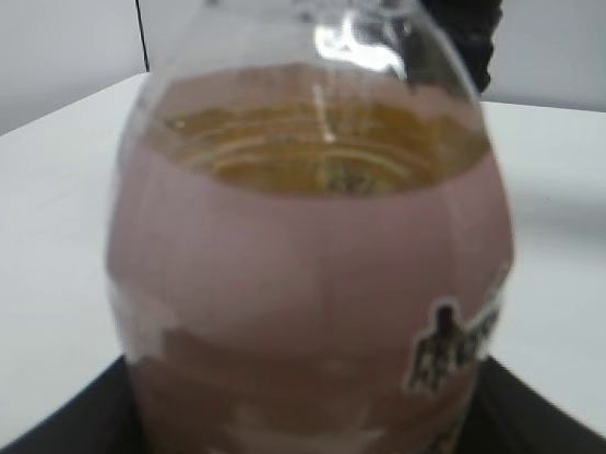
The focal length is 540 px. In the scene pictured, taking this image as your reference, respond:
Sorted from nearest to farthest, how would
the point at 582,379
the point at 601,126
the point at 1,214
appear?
the point at 582,379
the point at 1,214
the point at 601,126

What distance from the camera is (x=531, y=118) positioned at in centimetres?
46.2

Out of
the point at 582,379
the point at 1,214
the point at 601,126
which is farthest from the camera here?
the point at 601,126

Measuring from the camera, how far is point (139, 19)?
1.956 feet

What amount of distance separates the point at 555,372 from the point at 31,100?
0.50m

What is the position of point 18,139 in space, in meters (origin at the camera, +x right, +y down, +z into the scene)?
(-0.229, -0.071, 0.426)

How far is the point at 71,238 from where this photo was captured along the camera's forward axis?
0.30 metres

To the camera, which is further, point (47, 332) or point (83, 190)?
point (83, 190)

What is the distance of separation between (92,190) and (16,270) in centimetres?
8.9

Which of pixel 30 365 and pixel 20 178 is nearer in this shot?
pixel 30 365

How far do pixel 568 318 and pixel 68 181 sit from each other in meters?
0.31

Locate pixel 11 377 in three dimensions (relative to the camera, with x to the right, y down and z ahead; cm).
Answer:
(-11.7, 6.0, 21.9)

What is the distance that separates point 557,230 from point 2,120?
0.47 metres

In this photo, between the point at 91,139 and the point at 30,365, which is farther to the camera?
the point at 91,139

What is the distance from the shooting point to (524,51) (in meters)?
0.48

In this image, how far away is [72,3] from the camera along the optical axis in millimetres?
523

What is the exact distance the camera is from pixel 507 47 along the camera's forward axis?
1.592 ft

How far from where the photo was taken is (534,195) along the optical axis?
35.0 centimetres

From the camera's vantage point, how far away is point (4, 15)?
46.9 cm

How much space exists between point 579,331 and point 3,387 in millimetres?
243

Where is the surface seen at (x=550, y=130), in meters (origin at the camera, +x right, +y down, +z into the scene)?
(0.200, -0.078, 0.439)

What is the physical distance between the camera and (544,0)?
45.6 centimetres

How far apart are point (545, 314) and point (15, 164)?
35.7 cm
